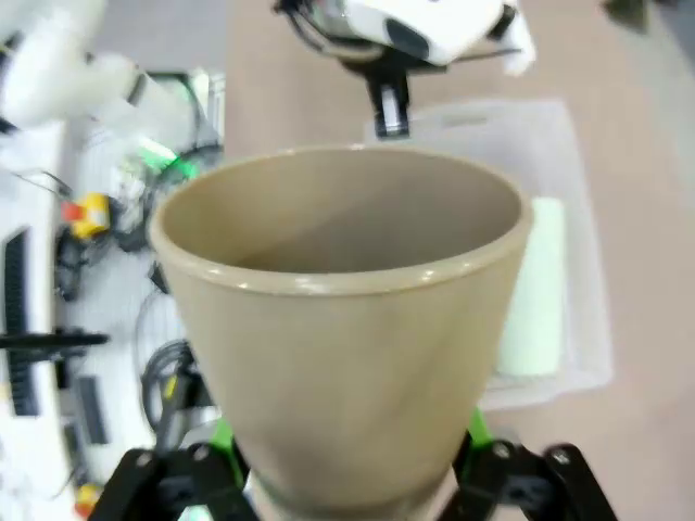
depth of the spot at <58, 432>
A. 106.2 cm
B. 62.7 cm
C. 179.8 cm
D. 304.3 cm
B.
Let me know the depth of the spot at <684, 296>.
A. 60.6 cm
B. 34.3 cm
B.
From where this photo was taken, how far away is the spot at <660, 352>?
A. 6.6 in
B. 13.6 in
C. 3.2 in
B.
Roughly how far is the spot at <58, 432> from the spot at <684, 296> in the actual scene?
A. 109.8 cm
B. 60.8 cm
A.
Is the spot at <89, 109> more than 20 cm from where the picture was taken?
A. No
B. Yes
B.
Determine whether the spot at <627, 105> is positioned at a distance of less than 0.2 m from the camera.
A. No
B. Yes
A.
